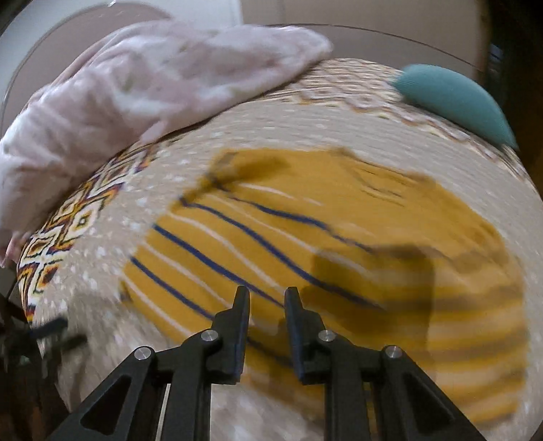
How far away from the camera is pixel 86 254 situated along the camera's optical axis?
232 millimetres

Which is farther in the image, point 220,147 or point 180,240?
point 220,147

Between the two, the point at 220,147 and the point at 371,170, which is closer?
the point at 371,170

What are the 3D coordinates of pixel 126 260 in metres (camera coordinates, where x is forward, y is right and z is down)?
(0.223, -0.174, 0.046)

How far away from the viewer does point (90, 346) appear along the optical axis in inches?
5.80

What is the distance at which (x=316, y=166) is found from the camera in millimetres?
291

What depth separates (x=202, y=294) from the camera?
0.540ft

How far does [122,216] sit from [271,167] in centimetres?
22.5

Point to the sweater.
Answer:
(305, 239)

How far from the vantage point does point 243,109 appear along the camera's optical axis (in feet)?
1.55

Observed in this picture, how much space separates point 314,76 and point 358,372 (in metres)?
0.90

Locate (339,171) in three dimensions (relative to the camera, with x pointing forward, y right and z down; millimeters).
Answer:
(280, 89, -66)

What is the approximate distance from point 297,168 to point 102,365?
12.97 inches

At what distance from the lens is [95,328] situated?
163 millimetres

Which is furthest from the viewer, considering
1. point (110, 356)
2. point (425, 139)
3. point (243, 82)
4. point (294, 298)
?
point (243, 82)

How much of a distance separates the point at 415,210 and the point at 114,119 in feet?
1.87

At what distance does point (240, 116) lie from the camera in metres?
0.44

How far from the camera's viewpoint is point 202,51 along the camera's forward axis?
38.6cm
